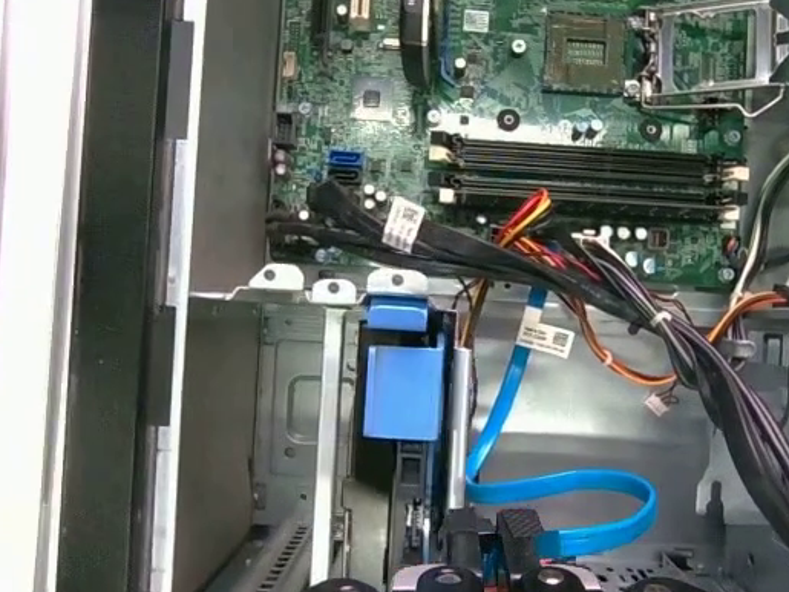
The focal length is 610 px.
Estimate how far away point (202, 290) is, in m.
0.172
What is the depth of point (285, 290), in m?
0.173
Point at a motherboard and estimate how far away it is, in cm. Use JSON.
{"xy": [469, 68], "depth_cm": 31.5}
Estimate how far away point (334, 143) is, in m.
0.312
